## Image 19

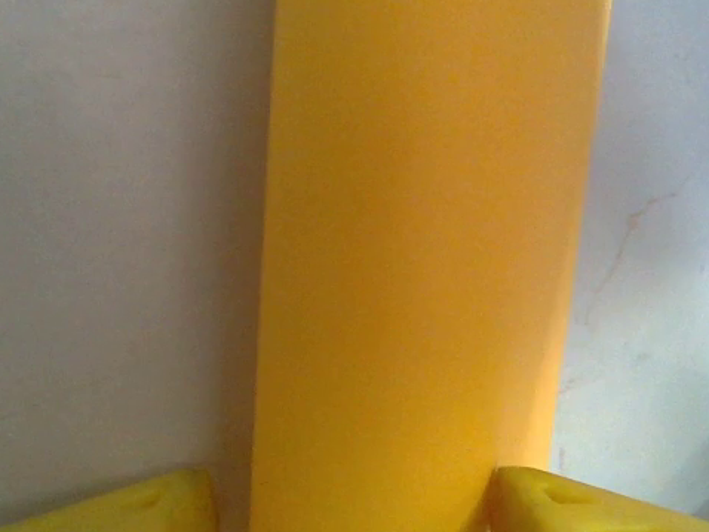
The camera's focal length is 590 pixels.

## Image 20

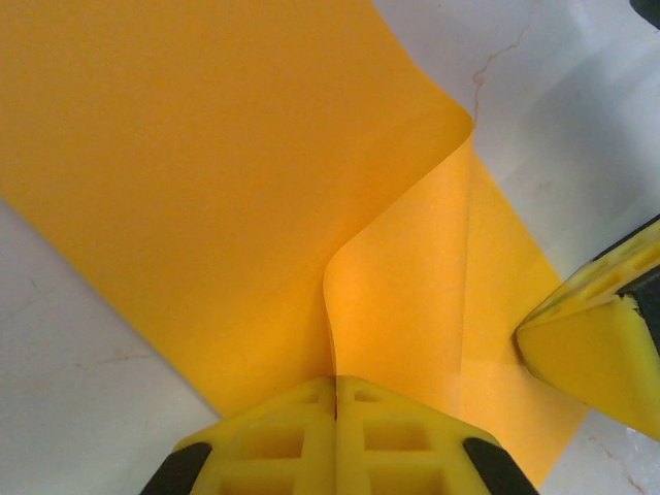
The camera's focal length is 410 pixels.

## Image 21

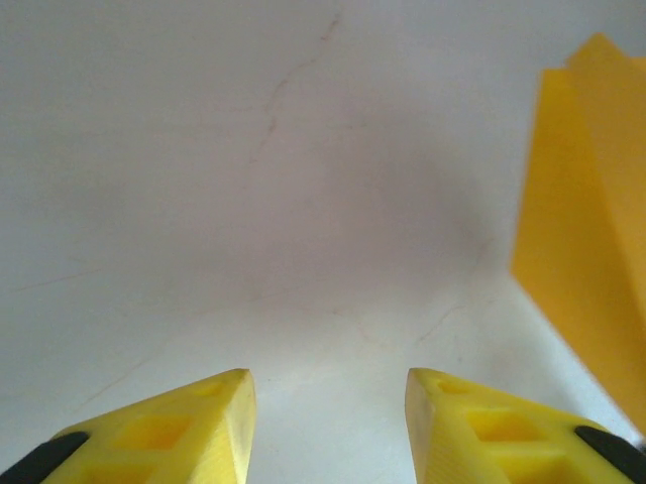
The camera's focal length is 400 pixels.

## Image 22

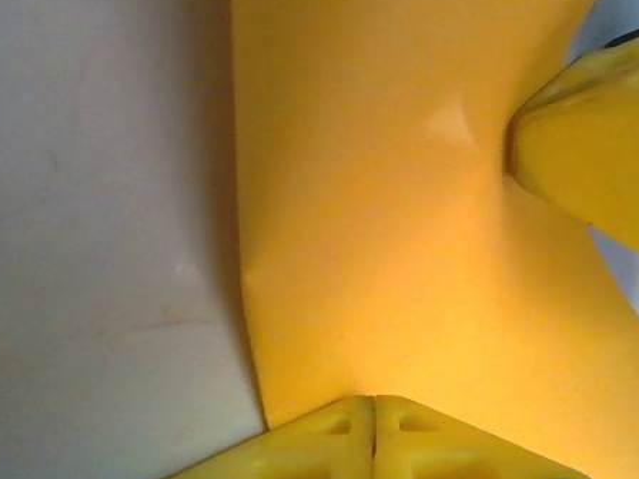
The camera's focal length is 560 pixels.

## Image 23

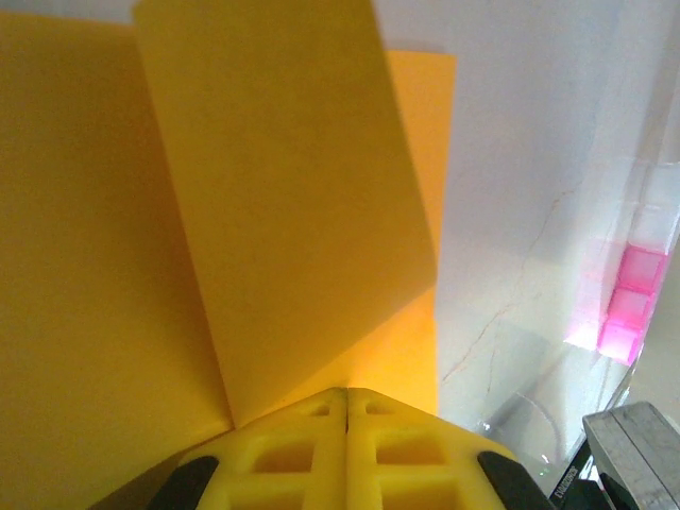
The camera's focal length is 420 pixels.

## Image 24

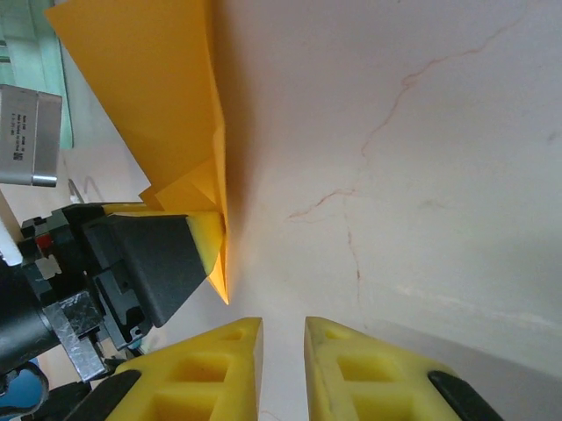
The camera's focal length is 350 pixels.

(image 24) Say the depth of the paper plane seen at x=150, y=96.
I'd estimate 19.3 centimetres.
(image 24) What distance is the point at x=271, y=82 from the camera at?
It's about 15.7 centimetres away.
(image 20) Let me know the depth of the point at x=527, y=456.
The camera is 12.1 centimetres from the point at x=527, y=456.
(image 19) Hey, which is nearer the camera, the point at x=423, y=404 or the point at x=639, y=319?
The point at x=423, y=404 is closer.
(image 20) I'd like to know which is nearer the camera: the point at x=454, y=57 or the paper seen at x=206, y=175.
The paper seen at x=206, y=175 is the nearer one.
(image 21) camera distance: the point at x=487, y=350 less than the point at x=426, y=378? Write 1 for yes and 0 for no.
0
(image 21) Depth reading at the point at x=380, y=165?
Maybe 21.5 centimetres.
